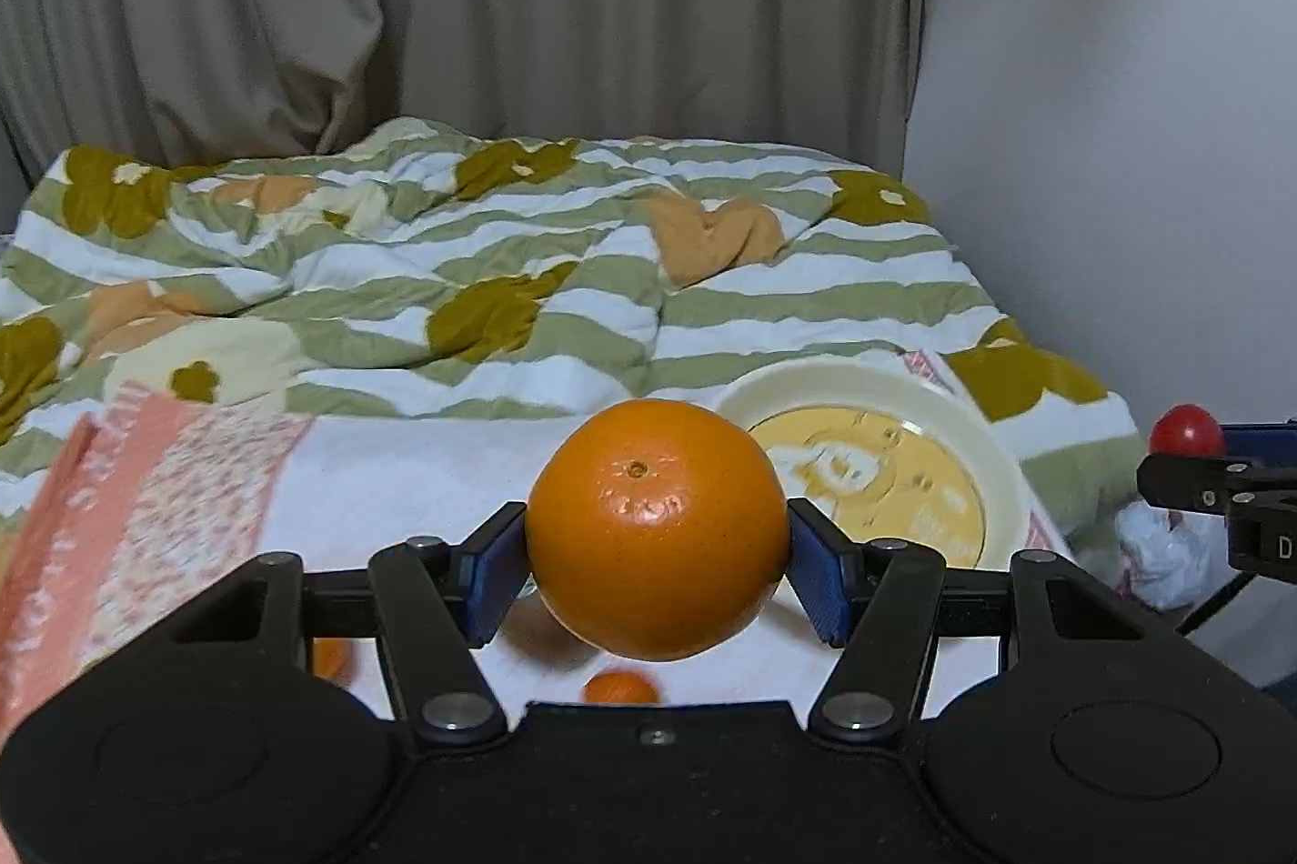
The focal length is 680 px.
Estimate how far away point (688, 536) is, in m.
0.121
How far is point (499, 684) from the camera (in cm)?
28.7
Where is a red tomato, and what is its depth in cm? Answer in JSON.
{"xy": [1190, 431], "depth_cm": 18.1}
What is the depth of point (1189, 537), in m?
0.636
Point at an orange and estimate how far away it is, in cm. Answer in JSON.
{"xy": [658, 513], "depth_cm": 12.2}
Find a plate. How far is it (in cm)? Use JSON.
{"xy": [891, 456], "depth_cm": 40.7}
